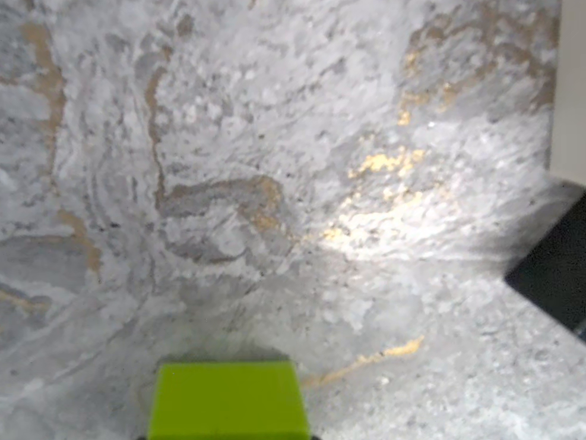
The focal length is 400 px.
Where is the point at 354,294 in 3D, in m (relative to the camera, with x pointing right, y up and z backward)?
(0.013, -0.016, -0.092)

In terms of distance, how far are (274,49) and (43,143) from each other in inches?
1.82

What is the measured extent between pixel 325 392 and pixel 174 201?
0.058 m

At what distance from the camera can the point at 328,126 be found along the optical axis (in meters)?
0.080

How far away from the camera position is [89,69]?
0.223 feet

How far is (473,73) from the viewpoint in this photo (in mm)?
82

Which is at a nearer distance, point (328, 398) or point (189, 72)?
point (189, 72)

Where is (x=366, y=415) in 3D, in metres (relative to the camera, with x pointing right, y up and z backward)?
(0.018, -0.047, -0.104)

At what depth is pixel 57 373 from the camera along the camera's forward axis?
0.085m

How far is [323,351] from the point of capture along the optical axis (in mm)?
96

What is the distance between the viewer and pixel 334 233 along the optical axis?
0.087 meters

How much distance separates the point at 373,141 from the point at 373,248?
2.1 cm

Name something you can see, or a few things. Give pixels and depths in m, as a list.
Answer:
- loose lime brick [227,408]: 0.078 m

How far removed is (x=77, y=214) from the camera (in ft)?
0.247

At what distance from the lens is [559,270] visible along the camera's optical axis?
0.291 ft

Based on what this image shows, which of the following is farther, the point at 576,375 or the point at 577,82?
the point at 576,375

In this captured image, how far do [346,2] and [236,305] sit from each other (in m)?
0.059

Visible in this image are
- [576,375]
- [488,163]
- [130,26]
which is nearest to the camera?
[130,26]
